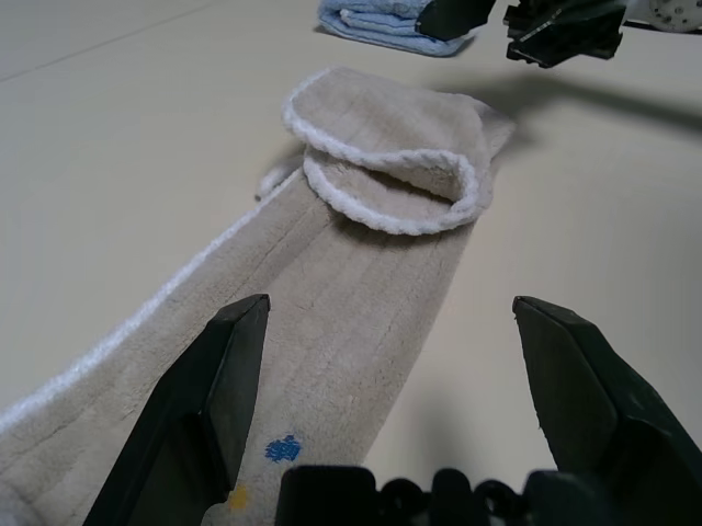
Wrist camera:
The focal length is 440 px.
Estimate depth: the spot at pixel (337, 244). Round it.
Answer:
24 cm
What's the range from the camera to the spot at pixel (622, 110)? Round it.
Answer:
39 cm
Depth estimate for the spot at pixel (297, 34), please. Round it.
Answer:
50 cm
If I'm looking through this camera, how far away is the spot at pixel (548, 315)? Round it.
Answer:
10 cm
